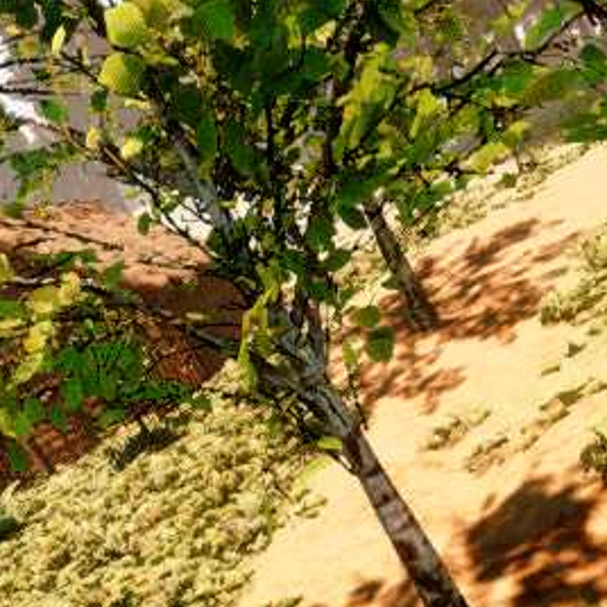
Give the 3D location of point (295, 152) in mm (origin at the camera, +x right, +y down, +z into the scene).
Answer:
(-23, -412, 2284)

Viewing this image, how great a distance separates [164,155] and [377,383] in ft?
22.9

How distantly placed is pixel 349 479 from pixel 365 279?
7.40 meters

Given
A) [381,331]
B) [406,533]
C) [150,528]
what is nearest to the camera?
[381,331]

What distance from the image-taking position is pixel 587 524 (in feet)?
17.2

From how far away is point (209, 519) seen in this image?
982 centimetres

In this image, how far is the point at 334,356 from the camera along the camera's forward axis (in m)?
12.9

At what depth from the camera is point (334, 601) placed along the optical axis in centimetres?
627

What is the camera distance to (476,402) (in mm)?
8821

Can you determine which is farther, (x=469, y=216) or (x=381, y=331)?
(x=469, y=216)

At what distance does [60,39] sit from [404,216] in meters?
1.93

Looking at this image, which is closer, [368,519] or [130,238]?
[368,519]

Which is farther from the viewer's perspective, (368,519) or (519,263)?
(519,263)

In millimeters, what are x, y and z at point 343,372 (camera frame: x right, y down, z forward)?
(660, 1210, 12071)

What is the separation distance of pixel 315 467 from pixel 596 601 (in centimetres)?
355

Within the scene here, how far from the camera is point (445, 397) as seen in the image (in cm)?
940

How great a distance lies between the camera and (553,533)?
5363 millimetres

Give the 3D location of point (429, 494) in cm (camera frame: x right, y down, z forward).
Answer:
(131, 200, 729)

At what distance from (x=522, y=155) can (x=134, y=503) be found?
25.8 meters

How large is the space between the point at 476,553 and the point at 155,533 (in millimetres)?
5692

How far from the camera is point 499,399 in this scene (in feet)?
27.9

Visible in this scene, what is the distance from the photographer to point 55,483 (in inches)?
629

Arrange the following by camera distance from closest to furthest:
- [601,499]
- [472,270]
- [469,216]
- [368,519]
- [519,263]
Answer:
1. [601,499]
2. [368,519]
3. [519,263]
4. [472,270]
5. [469,216]
